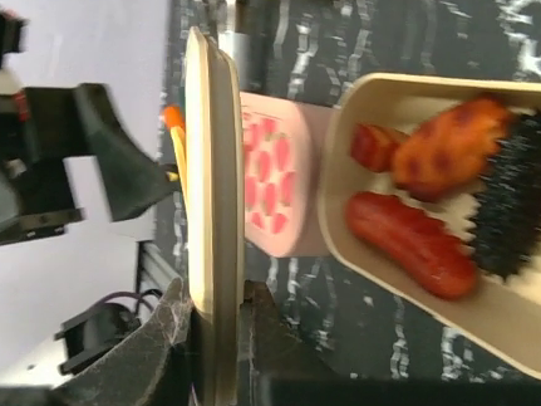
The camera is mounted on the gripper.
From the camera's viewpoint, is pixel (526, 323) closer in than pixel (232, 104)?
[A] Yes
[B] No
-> [B] No
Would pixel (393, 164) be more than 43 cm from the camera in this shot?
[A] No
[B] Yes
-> [A] No
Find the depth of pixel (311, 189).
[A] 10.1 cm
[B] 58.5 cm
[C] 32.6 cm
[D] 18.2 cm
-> [C] 32.6 cm
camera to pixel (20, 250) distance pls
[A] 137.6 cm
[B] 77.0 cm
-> [B] 77.0 cm
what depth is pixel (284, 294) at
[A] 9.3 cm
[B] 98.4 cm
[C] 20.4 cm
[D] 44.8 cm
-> [D] 44.8 cm
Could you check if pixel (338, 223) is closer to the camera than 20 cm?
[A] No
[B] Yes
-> [A] No
